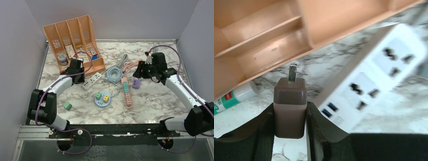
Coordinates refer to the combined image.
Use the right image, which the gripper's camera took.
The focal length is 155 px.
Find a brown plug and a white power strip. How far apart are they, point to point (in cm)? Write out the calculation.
Brown plug: pixel (290, 94), depth ≈ 11.8 cm
White power strip: pixel (378, 73), depth ≈ 16.2 cm
Gap in the image plane ≈ 9.2 cm
Depth gap = 16.2 − 11.8 = 4.4 cm
Distance = √(gap in the image plane² + depth gap²) = √(9.2² + 4.4²) = 10.2 cm
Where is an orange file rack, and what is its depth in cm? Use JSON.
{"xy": [253, 41], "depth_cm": 12.9}
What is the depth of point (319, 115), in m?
0.106
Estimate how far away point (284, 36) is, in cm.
16.8
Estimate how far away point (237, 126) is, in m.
0.202
